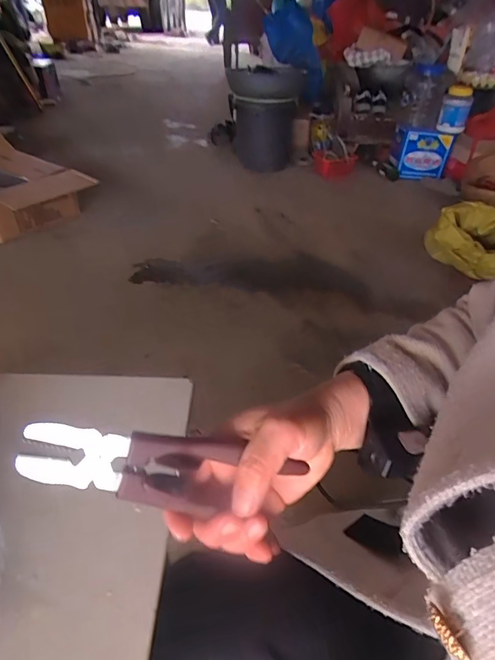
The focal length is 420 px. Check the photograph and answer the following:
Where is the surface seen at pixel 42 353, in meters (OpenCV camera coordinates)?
(-0.716, 0.084, 1.482)

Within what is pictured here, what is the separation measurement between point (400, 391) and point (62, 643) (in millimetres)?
287

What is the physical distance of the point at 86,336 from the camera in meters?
1.52

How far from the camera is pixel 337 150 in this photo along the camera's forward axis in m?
2.69

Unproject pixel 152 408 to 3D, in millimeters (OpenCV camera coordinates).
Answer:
(-104, 87, 466)

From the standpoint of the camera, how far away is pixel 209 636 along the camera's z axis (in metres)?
0.36

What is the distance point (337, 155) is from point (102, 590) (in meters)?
2.78

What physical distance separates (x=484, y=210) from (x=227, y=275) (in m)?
1.14

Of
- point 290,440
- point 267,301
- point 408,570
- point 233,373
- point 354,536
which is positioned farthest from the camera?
point 267,301

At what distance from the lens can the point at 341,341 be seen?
4.756 feet

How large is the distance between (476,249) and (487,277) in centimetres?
11.6

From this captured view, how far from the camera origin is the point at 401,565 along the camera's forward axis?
0.36 m

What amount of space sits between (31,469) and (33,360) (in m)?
1.38

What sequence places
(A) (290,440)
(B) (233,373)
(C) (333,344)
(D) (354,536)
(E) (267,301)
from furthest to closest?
(E) (267,301) > (C) (333,344) > (B) (233,373) > (D) (354,536) > (A) (290,440)

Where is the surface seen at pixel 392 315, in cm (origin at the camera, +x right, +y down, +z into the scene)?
(54.3, -5.4, 157.1)

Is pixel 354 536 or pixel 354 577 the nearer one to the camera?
pixel 354 577

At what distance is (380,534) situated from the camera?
0.42m

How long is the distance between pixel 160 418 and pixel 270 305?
45.68 inches

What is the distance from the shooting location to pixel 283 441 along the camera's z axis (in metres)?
0.25

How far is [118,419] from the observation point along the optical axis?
460 millimetres

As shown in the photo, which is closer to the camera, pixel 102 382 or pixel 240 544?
pixel 240 544

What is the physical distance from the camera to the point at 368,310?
1.58m

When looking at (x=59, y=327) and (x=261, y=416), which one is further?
(x=59, y=327)
